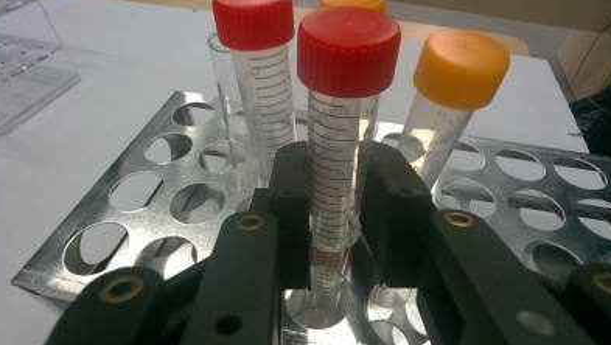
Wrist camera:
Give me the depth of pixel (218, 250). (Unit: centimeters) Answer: Around 6.4 cm
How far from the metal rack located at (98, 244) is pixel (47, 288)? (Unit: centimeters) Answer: Around 10.1 cm
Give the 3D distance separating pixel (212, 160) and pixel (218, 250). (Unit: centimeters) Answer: Around 7.5 cm
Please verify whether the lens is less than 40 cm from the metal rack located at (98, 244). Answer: Yep
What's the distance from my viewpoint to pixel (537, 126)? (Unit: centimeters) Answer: Around 26.8 cm
